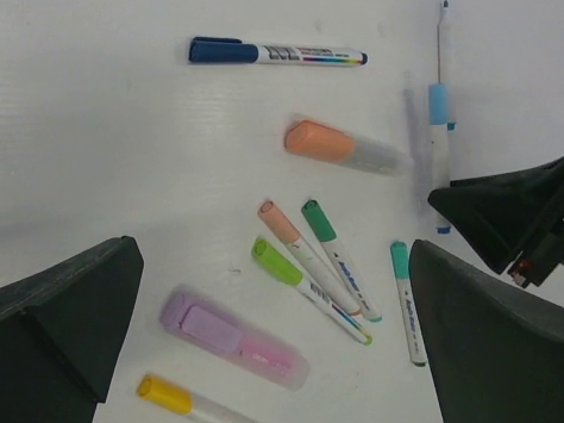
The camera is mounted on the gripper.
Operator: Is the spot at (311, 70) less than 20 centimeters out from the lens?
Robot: no
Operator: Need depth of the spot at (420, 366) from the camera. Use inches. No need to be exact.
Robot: Close to 17 inches.
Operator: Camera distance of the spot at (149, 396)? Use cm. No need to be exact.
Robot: 25 centimeters or so.
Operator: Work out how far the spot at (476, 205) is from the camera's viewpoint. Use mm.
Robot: That's 338 millimeters.
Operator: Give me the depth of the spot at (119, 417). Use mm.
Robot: Somewhere near 248 millimeters.
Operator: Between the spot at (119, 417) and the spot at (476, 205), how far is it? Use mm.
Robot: About 270 millimeters apart.
